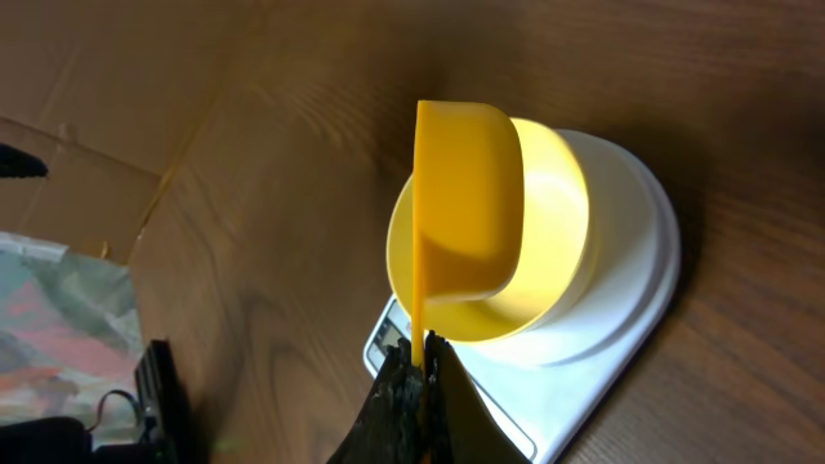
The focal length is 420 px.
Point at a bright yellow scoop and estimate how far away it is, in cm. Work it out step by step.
Pixel: (468, 192)
Opposite edges: (413, 233), (522, 235)
Size in pixels = √((522 − 413)² + (235 − 233)²) = 109 px
Actual size ≈ 2.8 cm
Distance = focal length × actual size ÷ size in pixels = 420 × 2.8 ÷ 109 = 10.8 cm
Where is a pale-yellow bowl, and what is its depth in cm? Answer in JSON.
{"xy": [543, 290], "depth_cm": 21.9}
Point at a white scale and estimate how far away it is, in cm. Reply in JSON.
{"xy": [545, 371], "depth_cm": 22.7}
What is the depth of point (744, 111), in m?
0.226
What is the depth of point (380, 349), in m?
0.318
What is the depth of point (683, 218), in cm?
22.8
